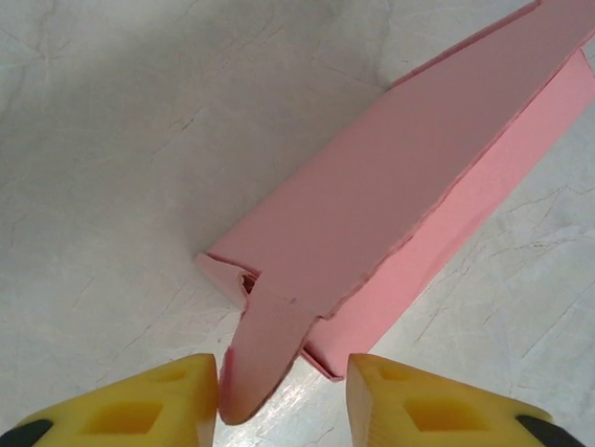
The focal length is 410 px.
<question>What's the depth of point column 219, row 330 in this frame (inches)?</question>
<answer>8.1 in</answer>
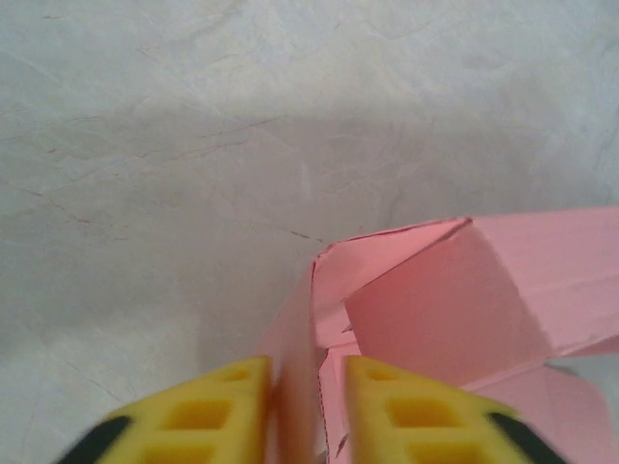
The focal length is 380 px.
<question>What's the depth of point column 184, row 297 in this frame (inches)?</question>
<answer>6.1 in</answer>
